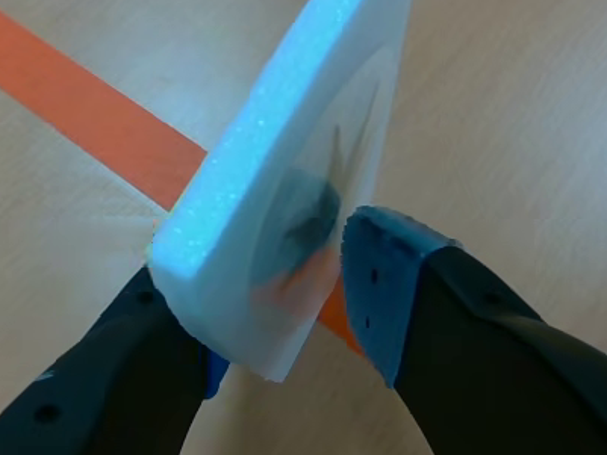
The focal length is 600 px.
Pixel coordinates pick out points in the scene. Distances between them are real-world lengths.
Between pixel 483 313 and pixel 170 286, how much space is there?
0.050m

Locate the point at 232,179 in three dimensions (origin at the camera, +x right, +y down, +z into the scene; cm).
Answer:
(-0.9, -0.6, 7.8)

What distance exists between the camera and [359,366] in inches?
5.86

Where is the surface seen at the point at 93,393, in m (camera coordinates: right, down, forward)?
(-0.028, 0.022, 0.078)

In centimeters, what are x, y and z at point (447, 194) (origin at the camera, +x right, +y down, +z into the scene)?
(3.9, -0.9, 16.8)

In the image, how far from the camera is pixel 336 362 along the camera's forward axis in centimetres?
14.9

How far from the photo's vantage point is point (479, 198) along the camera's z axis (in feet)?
0.552

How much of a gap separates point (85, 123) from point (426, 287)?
115 mm

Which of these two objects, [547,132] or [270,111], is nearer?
[270,111]

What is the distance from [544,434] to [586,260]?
0.295ft

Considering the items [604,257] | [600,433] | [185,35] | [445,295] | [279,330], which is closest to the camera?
[600,433]

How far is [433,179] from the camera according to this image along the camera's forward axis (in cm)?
17.0

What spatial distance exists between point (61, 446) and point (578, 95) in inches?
6.76

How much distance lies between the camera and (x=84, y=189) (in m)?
0.163

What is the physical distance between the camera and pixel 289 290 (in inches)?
4.70

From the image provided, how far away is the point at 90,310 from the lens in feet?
0.494

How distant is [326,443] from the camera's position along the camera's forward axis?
14.2 cm

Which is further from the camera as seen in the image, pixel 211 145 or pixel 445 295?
pixel 211 145

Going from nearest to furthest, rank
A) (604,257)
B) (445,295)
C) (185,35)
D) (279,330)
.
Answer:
(445,295), (279,330), (604,257), (185,35)

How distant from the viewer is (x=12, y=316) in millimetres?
149

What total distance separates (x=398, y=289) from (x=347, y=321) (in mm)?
36

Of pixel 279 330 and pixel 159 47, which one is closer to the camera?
pixel 279 330

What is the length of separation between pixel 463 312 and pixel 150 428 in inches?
2.12
